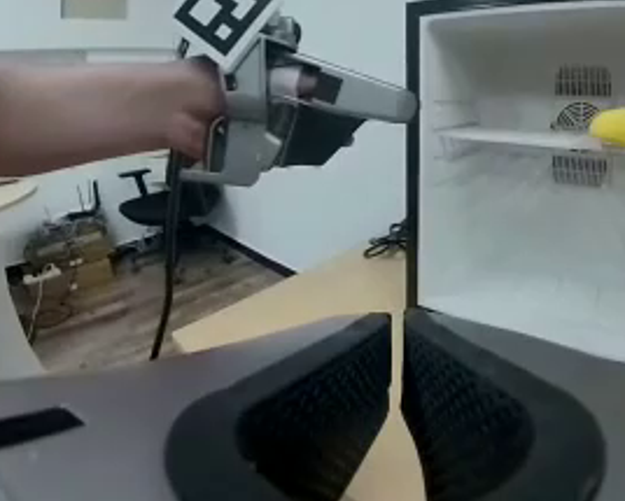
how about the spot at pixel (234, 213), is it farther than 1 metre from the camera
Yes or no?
Yes
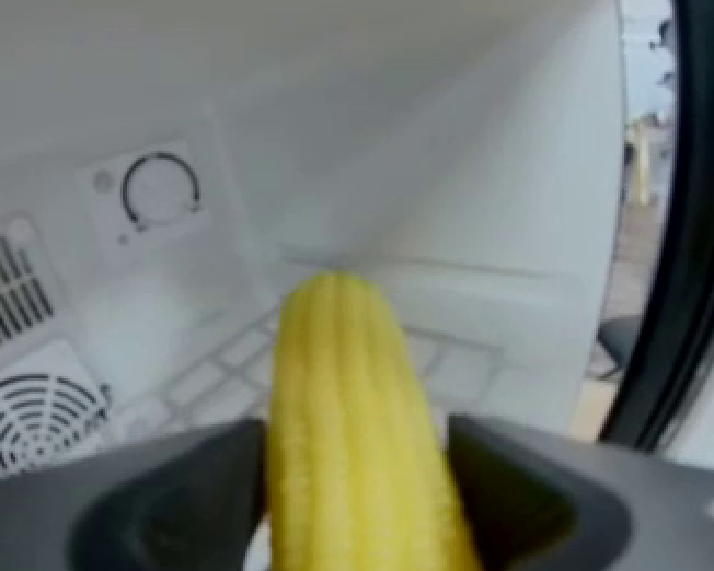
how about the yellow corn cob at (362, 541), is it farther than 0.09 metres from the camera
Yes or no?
No
